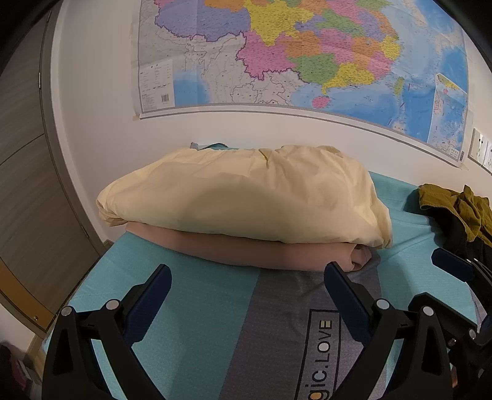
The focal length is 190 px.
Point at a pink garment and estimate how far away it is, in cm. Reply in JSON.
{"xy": [261, 251], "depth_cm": 23.6}
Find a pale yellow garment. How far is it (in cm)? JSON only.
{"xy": [243, 194], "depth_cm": 24.0}
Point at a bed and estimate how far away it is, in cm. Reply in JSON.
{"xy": [197, 295], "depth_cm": 21.4}
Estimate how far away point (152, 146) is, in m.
0.494
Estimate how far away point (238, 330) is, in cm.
18.1
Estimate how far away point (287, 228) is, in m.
0.217
